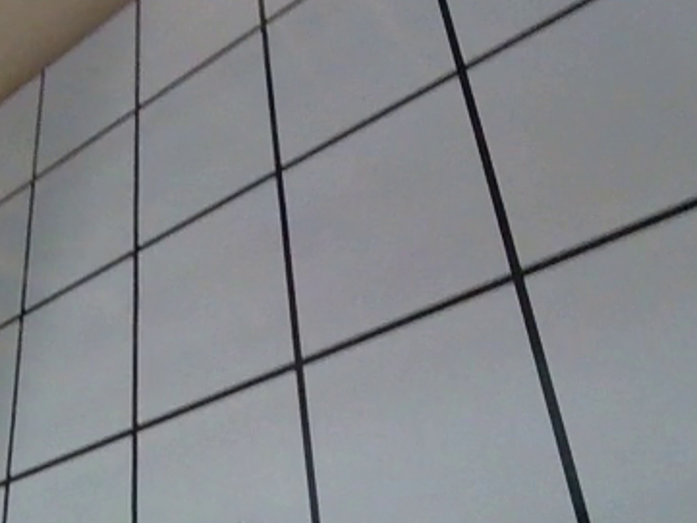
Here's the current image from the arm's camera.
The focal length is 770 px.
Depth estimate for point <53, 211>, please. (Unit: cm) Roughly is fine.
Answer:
48
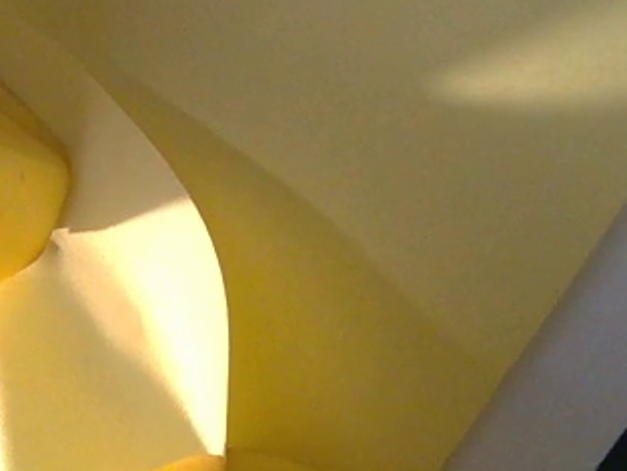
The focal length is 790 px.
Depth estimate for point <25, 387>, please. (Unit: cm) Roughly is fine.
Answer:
11
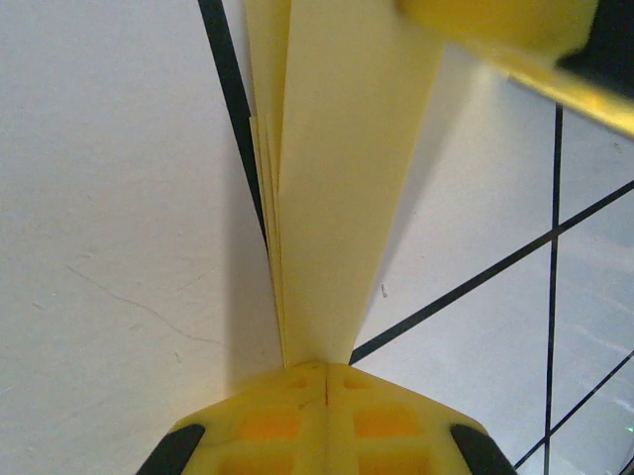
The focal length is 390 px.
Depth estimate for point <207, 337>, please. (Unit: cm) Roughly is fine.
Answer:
8
